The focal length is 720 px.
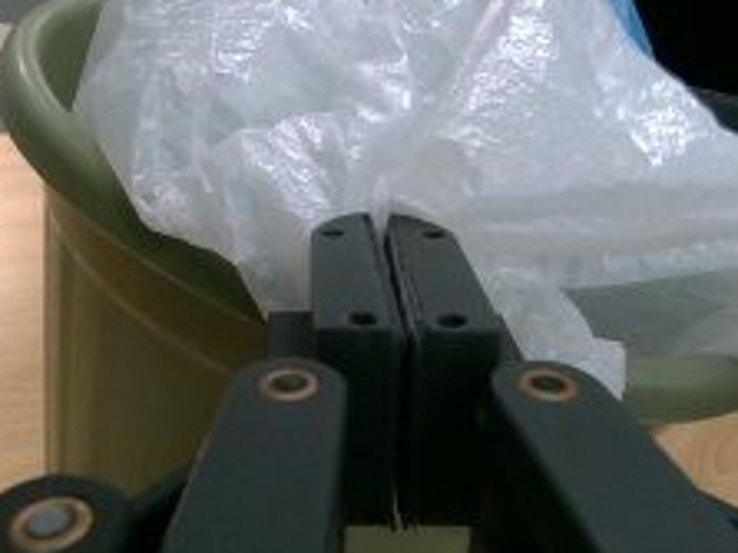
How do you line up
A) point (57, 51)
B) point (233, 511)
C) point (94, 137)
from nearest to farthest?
point (233, 511)
point (94, 137)
point (57, 51)

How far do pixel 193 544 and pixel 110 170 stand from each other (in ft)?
0.339

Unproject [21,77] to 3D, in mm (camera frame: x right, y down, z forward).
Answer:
(-75, -43, 150)

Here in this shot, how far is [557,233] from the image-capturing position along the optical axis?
14.9 centimetres

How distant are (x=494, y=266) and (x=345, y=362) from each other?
6.8 centimetres

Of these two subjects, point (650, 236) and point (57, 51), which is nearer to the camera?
point (650, 236)

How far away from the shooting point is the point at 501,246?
0.478 feet

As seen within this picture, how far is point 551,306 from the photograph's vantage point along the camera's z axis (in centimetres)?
14.5

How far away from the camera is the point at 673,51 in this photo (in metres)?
1.268

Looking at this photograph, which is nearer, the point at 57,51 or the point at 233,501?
the point at 233,501

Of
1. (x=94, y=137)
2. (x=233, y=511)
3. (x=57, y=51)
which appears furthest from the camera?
(x=57, y=51)

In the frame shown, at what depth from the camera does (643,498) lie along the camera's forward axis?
0.205 feet

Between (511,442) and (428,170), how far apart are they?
82 millimetres

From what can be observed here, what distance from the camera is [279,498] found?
6.0cm

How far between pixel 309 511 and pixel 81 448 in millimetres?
145

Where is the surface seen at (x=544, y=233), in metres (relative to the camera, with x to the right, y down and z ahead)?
(0.035, -0.009, 0.148)

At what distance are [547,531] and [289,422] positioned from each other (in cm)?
2.6

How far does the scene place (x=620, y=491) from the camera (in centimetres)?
6.3

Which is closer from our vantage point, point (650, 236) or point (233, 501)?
point (233, 501)

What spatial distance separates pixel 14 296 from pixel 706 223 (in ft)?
1.159

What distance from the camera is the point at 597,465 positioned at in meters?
0.066

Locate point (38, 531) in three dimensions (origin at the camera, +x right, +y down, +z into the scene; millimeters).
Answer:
(-28, 21, 58)

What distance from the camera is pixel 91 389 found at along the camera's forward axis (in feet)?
0.552
